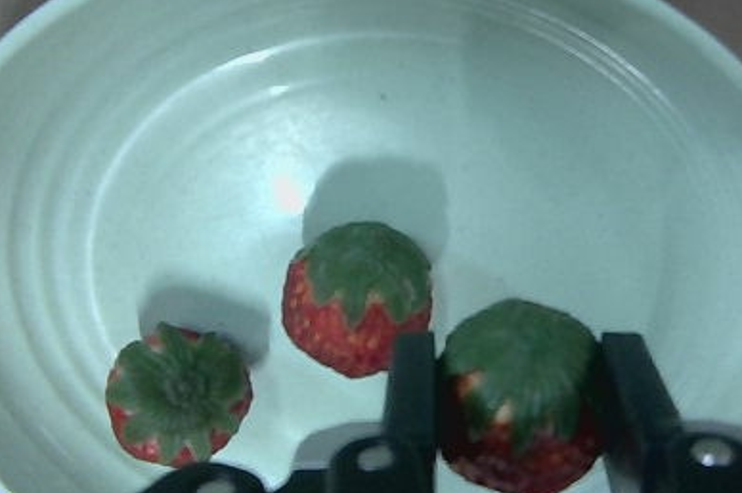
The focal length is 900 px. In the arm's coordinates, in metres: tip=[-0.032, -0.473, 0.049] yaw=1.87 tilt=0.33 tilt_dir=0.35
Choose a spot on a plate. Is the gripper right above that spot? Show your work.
Plate: at (253, 86)
Where the gripper would land: (521, 382)
Gap right in the picture ≈ -0.050 m
Gap up in the picture ≈ 0.041 m
Picture right, in the arm's axes = (cos(yaw), sin(yaw)) = (cos(1.87), sin(1.87)) = (-0.295, 0.956)
Picture up, in the arm's axes = (-sin(yaw), cos(yaw)) = (-0.956, -0.295)
Move = gap right × picture right + gap up × picture up = -0.050 × (-0.295, 0.956) + 0.041 × (-0.956, -0.295) = (-0.024, -0.060) m
Goal = tip + move = (-0.032, -0.473) + (-0.024, -0.060) = (-0.056, -0.533) m
Length of the move = √((-0.024)² + (-0.060)²) = 0.065 m
Lined up (within 0.02 m)? 0.065 ≥ 0.02, so no
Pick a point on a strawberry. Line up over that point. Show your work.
Strawberry: at (358, 291)
Where the gripper would land: (521, 382)
Gap right in the picture ≈ -0.031 m
Gap up in the picture ≈ 0.005 m
Picture right, in the arm's axes = (cos(yaw), sin(yaw)) = (cos(1.87), sin(1.87)) = (-0.295, 0.956)
Picture up, in the arm's axes = (-sin(yaw), cos(yaw)) = (-0.956, -0.295)
Move = gap right × picture right + gap up × picture up = -0.031 × (-0.295, 0.956) + 0.005 × (-0.956, -0.295) = (0.004, -0.031) m
Goal = tip + move = (-0.032, -0.473) + (0.004, -0.031) = (-0.028, -0.504) m
Length of the move = √(0.004² + (-0.031)²) = 0.031 m
Lined up already (within 0.02 m)? 0.031 ≥ 0.02, so no
